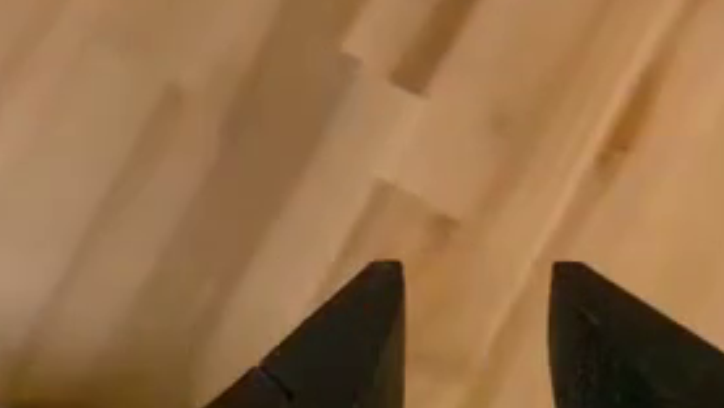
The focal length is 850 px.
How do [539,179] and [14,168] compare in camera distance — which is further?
[539,179]

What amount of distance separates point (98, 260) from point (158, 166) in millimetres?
47

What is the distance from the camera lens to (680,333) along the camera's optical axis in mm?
84

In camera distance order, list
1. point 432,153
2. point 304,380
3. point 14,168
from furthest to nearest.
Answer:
point 432,153, point 14,168, point 304,380

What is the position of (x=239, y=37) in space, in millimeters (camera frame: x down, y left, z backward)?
(-71, 52, -362)

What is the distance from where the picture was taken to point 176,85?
361 mm

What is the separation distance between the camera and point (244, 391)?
0.231 ft

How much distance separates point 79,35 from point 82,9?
0.011m

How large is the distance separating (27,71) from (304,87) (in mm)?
113

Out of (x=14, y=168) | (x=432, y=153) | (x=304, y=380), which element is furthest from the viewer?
(x=432, y=153)

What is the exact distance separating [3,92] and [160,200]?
0.076 meters

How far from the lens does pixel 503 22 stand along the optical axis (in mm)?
384

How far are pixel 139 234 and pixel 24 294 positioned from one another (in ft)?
0.172

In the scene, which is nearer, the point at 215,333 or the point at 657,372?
the point at 657,372

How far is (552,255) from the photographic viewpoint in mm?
408

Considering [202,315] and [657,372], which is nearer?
[657,372]

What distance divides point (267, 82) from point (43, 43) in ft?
0.302

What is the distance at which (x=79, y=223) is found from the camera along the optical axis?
0.362m

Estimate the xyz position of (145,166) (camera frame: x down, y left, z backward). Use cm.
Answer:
(-1.6, 9.1, -36.4)

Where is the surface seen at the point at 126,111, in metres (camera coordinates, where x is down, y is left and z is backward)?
(-0.039, 0.098, -0.359)

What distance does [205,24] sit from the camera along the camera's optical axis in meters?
0.359

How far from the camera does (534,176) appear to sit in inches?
15.73

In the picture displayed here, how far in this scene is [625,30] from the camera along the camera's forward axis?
0.397 m
